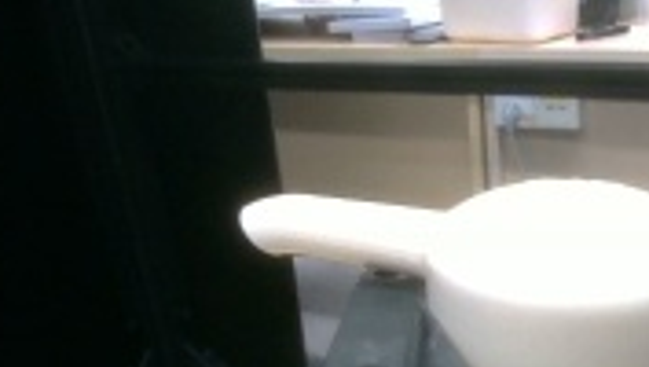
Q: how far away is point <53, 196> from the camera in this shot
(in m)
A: 1.44 m
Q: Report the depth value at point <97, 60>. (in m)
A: 1.30 m
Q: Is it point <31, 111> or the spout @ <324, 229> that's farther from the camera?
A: point <31, 111>
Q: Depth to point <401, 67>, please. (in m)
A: 1.08 m
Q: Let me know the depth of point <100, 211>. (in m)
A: 1.40 m
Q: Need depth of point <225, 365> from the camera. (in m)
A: 1.47 m
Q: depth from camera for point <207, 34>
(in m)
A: 1.30 m
